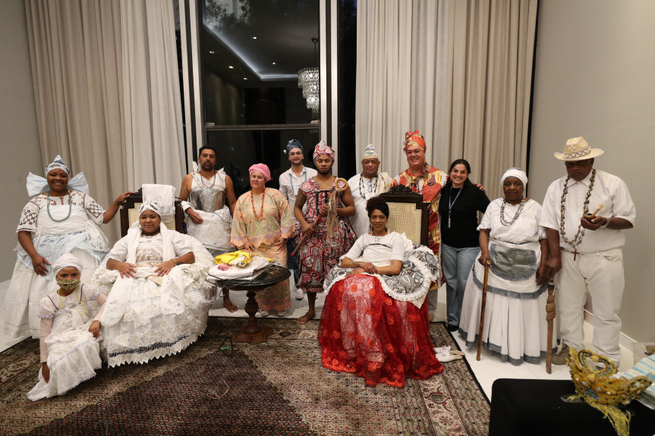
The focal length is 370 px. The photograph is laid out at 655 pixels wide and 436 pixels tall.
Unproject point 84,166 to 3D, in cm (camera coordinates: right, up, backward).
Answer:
(-337, 72, -515)

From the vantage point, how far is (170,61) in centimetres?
504

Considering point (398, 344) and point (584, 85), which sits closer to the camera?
point (398, 344)

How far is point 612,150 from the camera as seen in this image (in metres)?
3.16

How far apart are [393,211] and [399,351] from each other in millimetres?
1253

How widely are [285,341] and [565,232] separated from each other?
2.35 meters

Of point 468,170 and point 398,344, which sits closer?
point 398,344

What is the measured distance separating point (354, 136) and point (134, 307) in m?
3.49

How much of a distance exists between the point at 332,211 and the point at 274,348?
130 cm

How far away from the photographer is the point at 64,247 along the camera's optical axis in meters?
3.32

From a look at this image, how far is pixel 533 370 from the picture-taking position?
2768 millimetres

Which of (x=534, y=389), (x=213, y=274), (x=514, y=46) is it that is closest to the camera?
(x=534, y=389)

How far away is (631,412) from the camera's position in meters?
1.41

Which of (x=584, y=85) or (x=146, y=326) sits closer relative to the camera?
(x=146, y=326)

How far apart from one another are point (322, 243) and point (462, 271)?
4.25 feet

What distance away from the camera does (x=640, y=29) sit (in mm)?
2869

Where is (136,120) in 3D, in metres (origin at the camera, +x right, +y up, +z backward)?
(-2.58, 1.32, -5.03)

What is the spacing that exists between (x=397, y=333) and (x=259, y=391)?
3.38 ft

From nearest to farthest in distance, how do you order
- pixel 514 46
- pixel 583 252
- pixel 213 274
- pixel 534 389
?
pixel 534 389 < pixel 583 252 < pixel 213 274 < pixel 514 46

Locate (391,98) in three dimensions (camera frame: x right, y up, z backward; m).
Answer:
(0.81, 1.53, -4.73)

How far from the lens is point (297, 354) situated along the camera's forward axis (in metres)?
3.00

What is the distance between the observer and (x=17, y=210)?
4906 millimetres

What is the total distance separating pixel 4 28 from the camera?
185 inches
